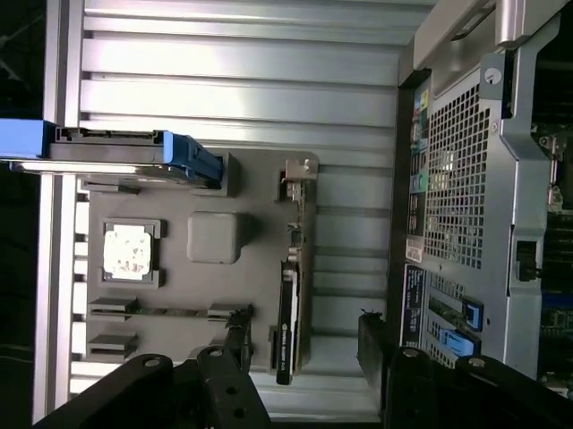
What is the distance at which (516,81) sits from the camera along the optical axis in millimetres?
186

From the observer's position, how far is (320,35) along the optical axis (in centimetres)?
33.8

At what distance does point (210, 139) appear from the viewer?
0.344 meters

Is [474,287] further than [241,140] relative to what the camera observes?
No

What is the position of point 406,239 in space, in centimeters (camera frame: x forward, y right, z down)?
(32.5, 11.1, 1.9)

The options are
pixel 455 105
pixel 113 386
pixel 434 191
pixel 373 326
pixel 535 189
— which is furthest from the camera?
pixel 434 191

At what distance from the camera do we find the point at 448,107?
0.253m

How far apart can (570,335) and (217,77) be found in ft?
1.351

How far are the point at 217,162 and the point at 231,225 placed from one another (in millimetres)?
101

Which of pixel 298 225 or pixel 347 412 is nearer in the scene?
pixel 298 225

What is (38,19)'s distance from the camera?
3.873 ft

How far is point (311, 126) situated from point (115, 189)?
0.187m

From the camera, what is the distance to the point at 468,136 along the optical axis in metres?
0.220

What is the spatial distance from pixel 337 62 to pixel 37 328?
1.310 feet

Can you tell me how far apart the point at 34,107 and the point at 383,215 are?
132.6cm

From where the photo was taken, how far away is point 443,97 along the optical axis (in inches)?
10.30

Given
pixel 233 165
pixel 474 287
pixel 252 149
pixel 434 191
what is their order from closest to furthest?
pixel 474 287
pixel 434 191
pixel 233 165
pixel 252 149

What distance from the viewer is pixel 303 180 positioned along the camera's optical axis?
239 millimetres

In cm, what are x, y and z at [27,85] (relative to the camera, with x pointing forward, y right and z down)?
(118.2, -87.6, -45.4)

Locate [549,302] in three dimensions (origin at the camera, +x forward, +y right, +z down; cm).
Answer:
(32.0, 24.2, 7.7)

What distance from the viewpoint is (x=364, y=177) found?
341mm

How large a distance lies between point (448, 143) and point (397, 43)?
14.2 cm

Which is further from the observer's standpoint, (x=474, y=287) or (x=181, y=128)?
(x=181, y=128)
